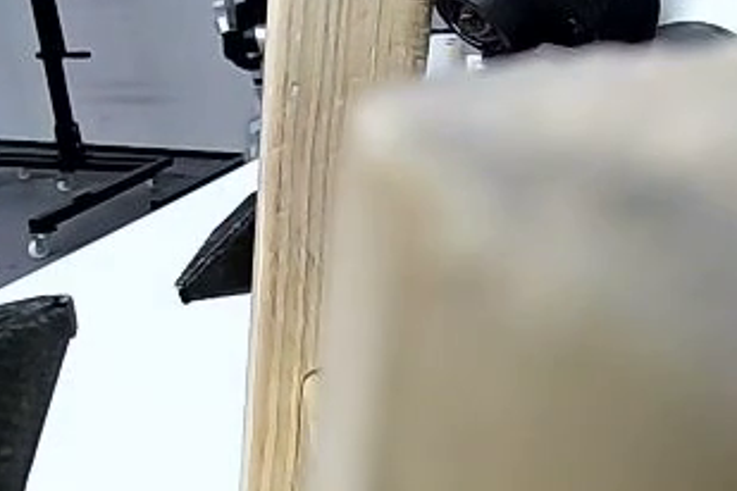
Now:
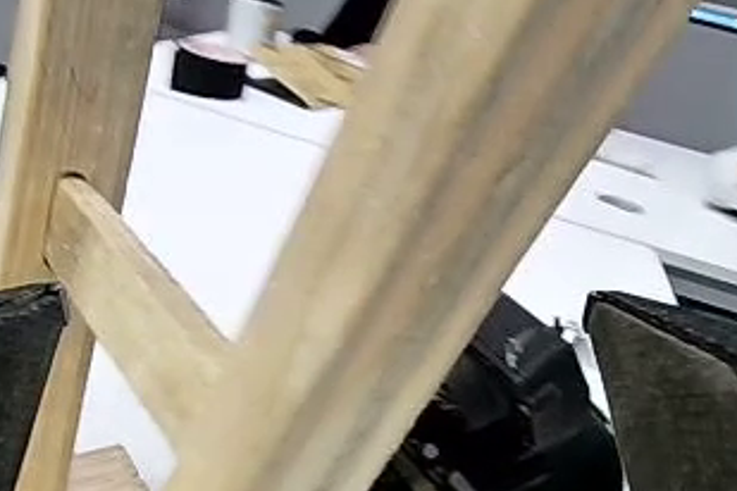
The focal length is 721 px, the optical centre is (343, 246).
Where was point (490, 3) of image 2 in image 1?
moved
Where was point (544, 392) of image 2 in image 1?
moved
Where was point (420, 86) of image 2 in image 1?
moved
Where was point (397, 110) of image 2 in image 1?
moved
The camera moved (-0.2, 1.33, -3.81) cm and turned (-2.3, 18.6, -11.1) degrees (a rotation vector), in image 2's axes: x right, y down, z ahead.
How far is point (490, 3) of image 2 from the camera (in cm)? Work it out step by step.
Match in image 1: it moved, so can't triangulate
Depth ≈ 9.7 cm
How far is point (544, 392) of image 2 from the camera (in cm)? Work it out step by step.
Match in image 1: it moved, so can't triangulate
Depth ≈ 20.0 cm
